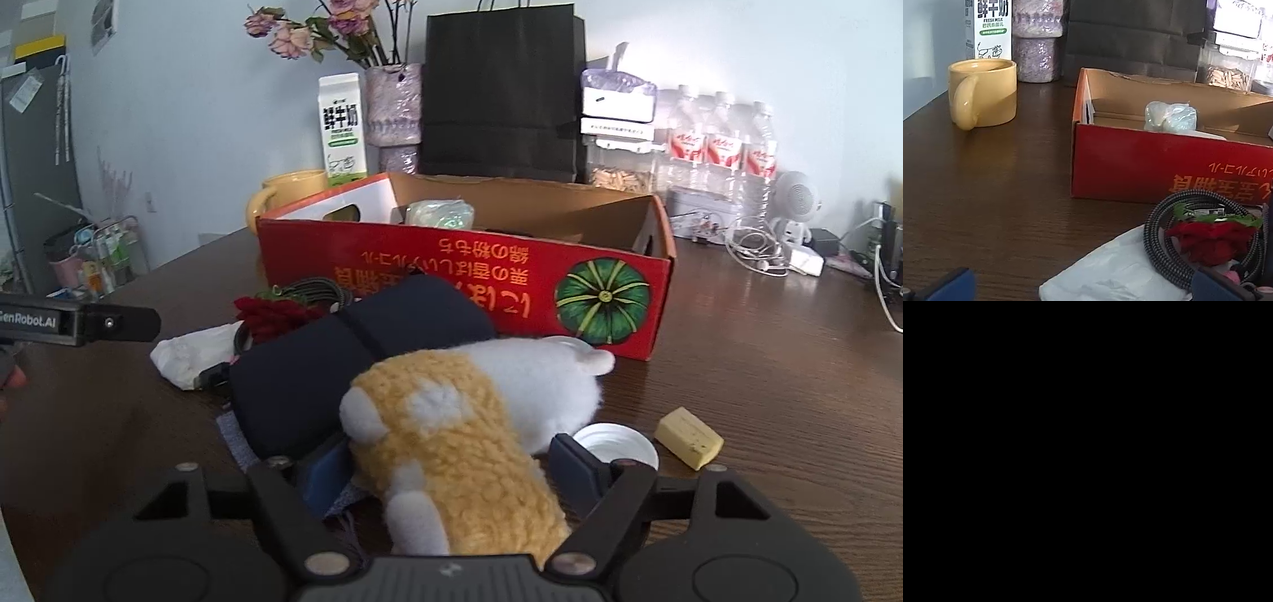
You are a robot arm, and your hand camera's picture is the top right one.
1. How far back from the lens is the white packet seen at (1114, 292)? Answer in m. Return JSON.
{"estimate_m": 0.19}
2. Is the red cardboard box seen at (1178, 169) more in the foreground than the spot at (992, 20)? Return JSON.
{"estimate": true}
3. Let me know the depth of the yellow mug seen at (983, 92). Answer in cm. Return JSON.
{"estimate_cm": 42}
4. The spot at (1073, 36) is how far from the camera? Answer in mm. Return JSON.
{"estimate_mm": 634}
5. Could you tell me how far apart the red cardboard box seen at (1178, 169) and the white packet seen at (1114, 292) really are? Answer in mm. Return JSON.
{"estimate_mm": 135}
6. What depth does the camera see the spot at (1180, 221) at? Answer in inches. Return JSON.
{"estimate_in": 9}
